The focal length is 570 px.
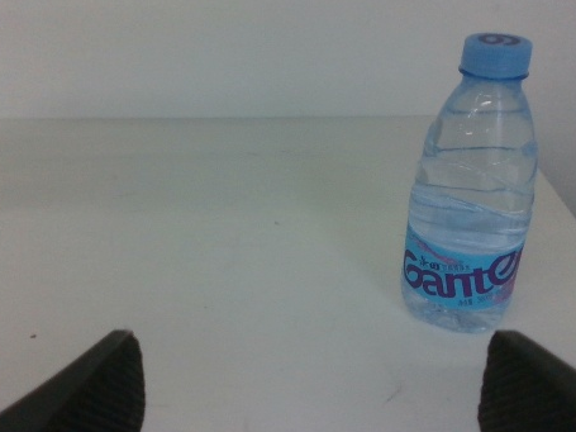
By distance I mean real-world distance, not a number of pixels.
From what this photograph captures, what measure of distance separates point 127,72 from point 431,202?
1.381 feet

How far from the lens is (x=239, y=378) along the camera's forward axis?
315 mm

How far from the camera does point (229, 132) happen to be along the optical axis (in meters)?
0.602

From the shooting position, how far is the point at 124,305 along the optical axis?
365 millimetres

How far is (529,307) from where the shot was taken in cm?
36.7

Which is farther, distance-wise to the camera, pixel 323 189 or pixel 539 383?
pixel 323 189

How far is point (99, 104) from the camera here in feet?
2.079

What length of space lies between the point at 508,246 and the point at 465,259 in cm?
2.3

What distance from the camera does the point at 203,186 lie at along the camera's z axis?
497mm

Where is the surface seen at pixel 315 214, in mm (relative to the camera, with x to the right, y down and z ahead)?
(22, -1, 458)

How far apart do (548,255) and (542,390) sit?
0.354 m

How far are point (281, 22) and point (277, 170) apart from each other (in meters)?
0.168

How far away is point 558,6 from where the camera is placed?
57.8 centimetres

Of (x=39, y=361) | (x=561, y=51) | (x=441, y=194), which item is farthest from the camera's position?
(x=561, y=51)

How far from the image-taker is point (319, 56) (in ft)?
1.989

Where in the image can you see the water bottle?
(474, 191)

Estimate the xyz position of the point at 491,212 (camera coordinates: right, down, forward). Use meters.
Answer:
(0.104, -0.002, 0.295)

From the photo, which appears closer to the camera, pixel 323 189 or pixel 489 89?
pixel 489 89
